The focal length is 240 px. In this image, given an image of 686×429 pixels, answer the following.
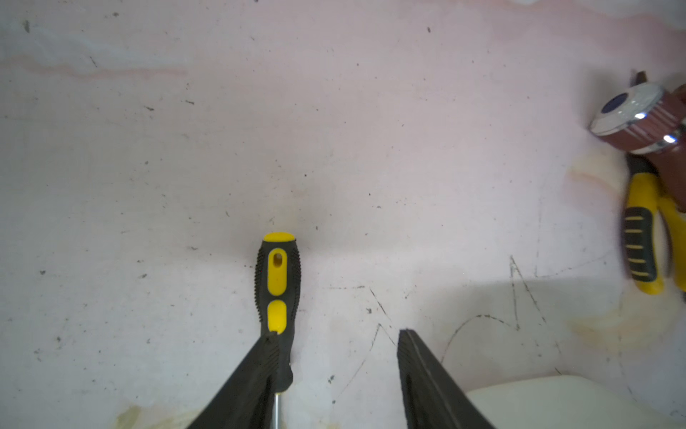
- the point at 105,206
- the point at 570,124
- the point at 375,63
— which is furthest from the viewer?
the point at 570,124

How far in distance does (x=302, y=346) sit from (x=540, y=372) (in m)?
0.169

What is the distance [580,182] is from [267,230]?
232 mm

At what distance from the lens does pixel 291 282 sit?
12.8 centimetres

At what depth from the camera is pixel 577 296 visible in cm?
17.8

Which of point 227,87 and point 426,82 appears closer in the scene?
point 227,87

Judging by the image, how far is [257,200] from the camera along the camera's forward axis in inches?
5.74

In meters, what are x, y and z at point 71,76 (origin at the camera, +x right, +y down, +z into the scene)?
(-0.148, -0.069, 0.133)

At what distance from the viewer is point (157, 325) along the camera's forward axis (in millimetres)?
135

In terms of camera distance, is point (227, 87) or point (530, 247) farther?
point (530, 247)

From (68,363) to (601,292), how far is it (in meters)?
0.347

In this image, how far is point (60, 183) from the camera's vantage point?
130 mm

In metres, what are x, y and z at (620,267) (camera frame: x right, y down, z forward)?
(0.217, 0.042, 0.184)

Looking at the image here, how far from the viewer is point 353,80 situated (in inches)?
6.23

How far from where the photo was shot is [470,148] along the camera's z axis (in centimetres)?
16.9

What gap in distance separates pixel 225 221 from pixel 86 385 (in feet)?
0.353

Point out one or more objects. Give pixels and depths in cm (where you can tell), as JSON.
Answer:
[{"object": "black-and-yellow screwdriver", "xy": [277, 274], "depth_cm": 12.3}, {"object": "maroon knob", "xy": [638, 118]}]

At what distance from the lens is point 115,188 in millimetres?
134
